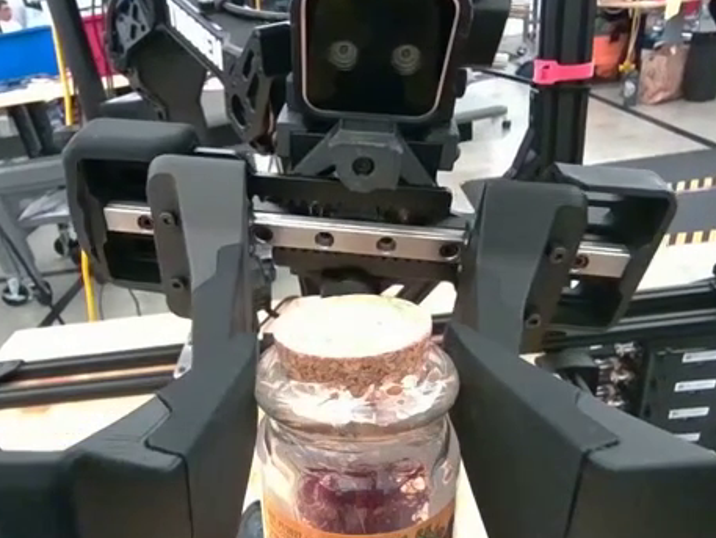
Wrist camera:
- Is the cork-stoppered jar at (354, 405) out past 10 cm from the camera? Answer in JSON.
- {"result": false}
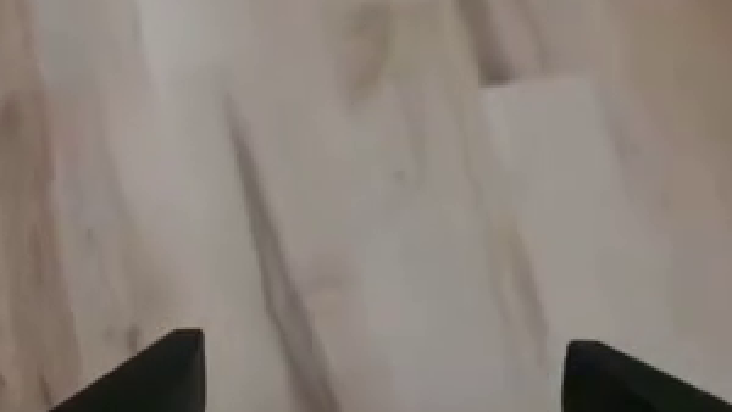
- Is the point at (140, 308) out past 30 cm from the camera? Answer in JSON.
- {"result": false}
